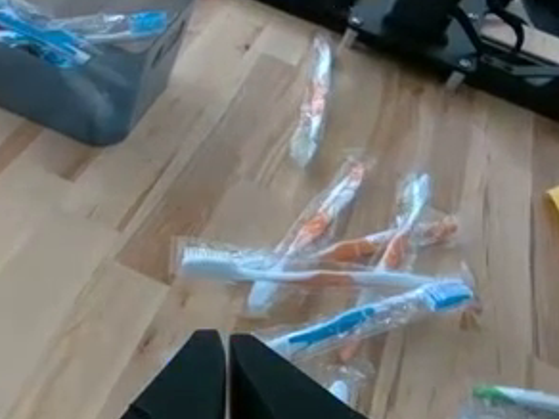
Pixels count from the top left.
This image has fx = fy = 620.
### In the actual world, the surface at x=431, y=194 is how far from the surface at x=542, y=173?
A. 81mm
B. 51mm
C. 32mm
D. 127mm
D. 127mm

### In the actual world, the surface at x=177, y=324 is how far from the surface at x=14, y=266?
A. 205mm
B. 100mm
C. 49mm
B. 100mm

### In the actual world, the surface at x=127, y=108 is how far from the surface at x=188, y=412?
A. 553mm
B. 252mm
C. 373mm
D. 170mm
C. 373mm

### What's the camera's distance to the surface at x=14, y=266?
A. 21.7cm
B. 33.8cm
B. 33.8cm

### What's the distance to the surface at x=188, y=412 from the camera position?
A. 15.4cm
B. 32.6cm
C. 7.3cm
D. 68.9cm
C. 7.3cm

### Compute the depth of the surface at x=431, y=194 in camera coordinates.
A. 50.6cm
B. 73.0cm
A. 50.6cm

